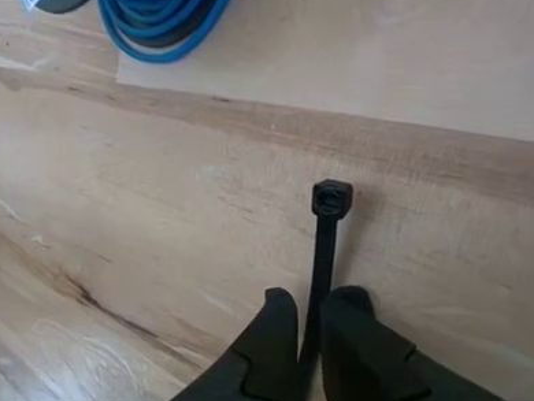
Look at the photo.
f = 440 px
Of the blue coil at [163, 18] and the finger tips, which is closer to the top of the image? the blue coil at [163, 18]
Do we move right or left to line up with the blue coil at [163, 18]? left
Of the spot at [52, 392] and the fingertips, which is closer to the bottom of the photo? the spot at [52, 392]
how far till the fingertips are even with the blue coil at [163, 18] around 26mm
